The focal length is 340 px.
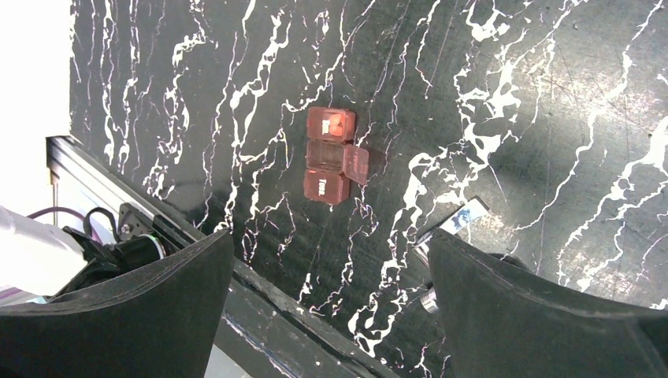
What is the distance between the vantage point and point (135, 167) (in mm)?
500

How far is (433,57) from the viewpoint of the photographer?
269 mm

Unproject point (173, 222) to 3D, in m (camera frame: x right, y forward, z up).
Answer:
(-0.227, 0.479, -0.042)

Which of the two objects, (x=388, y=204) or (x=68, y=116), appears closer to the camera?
(x=388, y=204)

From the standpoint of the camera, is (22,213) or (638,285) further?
(22,213)

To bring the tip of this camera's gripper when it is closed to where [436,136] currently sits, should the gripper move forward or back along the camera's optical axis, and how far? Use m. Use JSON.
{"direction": "forward", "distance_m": 0.130}

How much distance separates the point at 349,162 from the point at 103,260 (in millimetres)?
326

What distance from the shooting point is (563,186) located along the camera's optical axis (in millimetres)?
242

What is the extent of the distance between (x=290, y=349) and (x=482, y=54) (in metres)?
0.374

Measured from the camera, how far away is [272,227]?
15.26 inches

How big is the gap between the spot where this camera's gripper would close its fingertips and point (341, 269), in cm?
21.2

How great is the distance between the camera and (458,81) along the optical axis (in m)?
0.263

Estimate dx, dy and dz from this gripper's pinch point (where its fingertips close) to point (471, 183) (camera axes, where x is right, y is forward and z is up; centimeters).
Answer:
(11.2, 12.4, 2.7)

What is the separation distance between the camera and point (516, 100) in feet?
0.809

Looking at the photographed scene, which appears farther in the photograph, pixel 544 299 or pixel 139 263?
pixel 139 263

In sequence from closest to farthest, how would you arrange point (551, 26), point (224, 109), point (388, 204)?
1. point (551, 26)
2. point (388, 204)
3. point (224, 109)

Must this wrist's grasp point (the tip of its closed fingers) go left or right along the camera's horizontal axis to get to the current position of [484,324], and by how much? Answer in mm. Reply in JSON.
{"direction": "right", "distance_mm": 43}

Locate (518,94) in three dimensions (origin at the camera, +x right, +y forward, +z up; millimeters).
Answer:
(133, 245, 71)

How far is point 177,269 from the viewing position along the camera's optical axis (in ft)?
0.316

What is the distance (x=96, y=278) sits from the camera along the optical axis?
39.2 cm

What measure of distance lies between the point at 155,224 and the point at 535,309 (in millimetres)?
533

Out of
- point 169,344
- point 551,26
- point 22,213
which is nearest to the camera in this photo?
point 169,344

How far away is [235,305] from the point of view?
45.2cm

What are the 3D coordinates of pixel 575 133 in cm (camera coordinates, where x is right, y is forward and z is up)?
(16.6, 23.3, 4.1)

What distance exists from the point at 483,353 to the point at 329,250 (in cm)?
26.6

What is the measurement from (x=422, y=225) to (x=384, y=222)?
0.116ft

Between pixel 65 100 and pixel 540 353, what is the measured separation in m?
0.721
